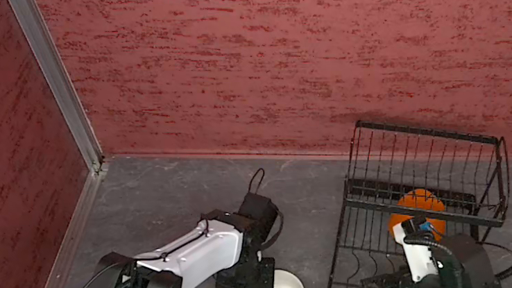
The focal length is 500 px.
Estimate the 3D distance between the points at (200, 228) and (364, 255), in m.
0.444
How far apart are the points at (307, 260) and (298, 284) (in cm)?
9.8
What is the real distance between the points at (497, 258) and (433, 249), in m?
0.459
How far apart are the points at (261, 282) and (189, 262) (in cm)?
30.3
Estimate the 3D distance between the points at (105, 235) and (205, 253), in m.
0.567
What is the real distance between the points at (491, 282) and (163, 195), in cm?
79.6
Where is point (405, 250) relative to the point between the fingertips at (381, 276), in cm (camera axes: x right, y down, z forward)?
2.3, -5.2, -8.9
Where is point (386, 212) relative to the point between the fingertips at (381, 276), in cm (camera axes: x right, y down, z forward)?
0.8, -10.7, 1.0
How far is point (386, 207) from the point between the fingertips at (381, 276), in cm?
11.5
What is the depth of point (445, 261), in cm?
63.9
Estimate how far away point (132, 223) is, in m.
1.114
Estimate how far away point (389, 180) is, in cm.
115.3
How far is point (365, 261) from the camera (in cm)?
103.3
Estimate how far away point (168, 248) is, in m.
0.601
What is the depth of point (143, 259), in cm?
56.2
